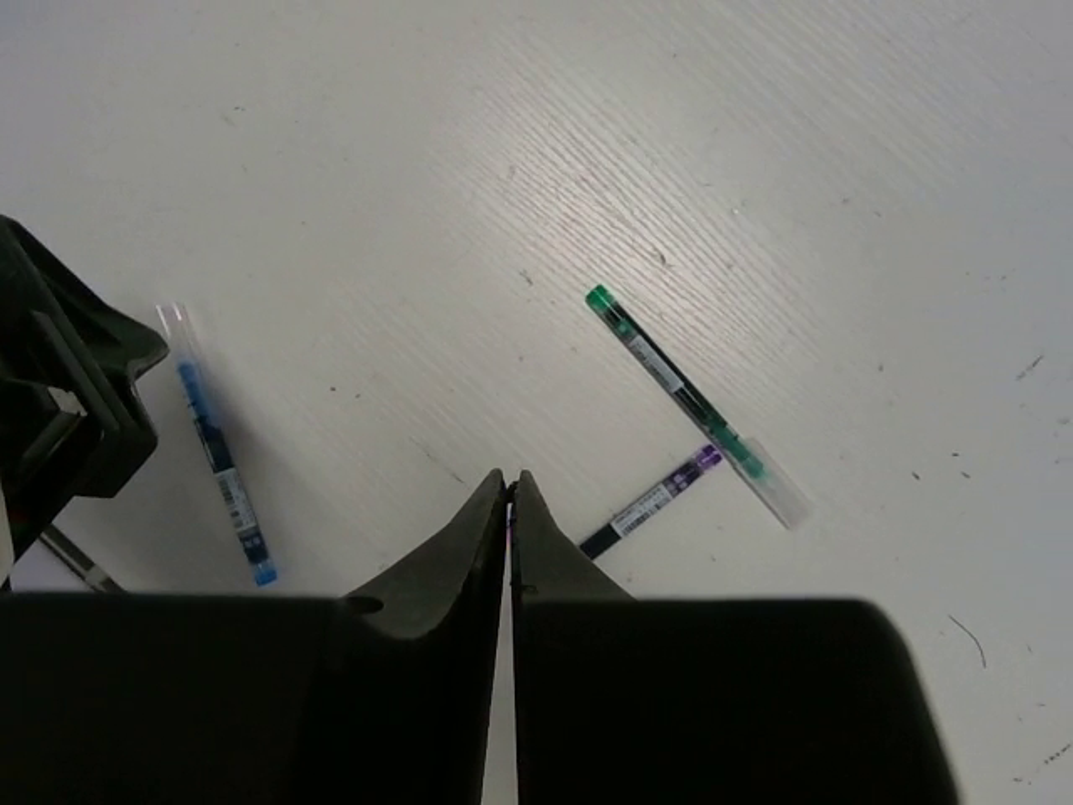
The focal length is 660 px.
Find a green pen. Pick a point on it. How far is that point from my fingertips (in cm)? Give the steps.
Where the fingertips would meet: at (509, 485), depth ≈ 14.9 cm
Green pen: at (746, 457), depth ≈ 29.7 cm
Ahead = object depth - fingertip depth = 29.7 - 14.9 = 14.8 cm
Right of the fingertips ≈ 10.1 cm
Down from the fingertips ≈ 0.4 cm
Distance = sqrt(ahead^2 + right^2 + down^2) = sqrt(14.8^2 + 10.1^2 + 0.4^2) = 17.9 cm
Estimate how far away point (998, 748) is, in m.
0.30
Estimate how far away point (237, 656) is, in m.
0.03
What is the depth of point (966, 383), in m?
0.29
